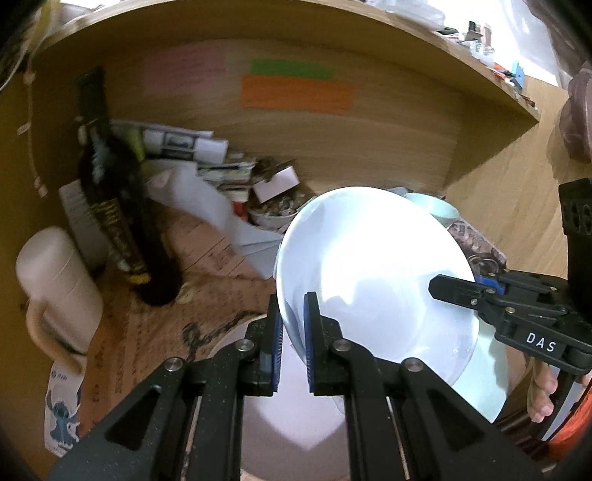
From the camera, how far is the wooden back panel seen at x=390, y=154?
465 mm.
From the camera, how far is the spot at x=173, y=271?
265 mm.
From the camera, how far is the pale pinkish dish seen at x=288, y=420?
172 mm.
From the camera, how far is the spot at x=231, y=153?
345 mm.
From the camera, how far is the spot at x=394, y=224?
174 mm.
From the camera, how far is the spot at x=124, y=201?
176 mm.
